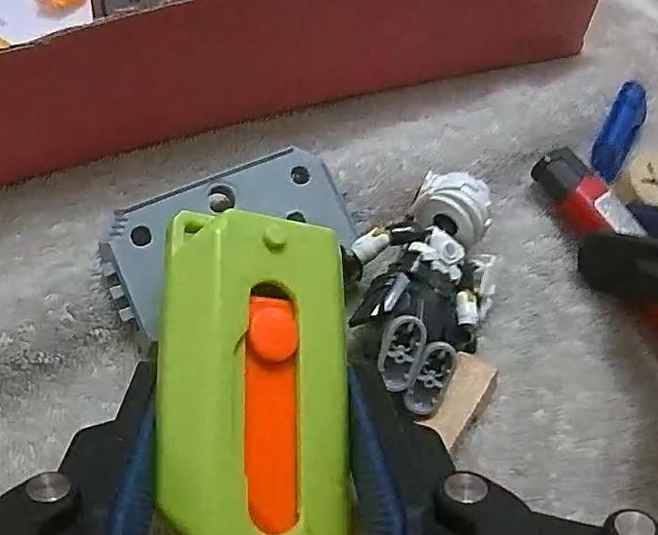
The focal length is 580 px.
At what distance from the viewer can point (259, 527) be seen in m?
0.095

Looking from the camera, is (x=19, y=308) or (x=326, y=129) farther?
(x=326, y=129)

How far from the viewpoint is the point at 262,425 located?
0.102 m

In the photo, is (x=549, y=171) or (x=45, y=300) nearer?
(x=45, y=300)

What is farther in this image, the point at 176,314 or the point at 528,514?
the point at 176,314

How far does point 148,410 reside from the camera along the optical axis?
99 millimetres

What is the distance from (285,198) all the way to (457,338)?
5.6cm

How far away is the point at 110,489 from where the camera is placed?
0.078 metres

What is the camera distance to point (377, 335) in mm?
138

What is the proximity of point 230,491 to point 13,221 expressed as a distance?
10.7 centimetres

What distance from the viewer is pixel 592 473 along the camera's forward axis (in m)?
0.136

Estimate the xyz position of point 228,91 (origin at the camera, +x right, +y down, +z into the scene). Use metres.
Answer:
(-0.030, -0.054, 0.169)

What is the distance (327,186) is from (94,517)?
4.14 inches

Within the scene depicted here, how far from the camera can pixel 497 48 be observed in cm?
21.0

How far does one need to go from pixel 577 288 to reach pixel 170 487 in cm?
13.0

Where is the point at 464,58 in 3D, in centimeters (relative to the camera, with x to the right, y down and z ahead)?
(5.3, -7.8, 20.6)

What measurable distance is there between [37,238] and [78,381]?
0.046 meters

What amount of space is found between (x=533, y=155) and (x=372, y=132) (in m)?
0.057

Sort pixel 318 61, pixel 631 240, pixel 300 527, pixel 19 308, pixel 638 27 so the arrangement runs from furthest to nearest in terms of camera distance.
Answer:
pixel 638 27
pixel 318 61
pixel 631 240
pixel 19 308
pixel 300 527

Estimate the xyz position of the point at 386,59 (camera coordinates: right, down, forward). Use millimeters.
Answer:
(21, -70, 189)

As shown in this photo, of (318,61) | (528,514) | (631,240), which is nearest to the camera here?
(528,514)

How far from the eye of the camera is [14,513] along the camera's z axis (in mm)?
68

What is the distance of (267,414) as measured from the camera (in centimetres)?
10.3
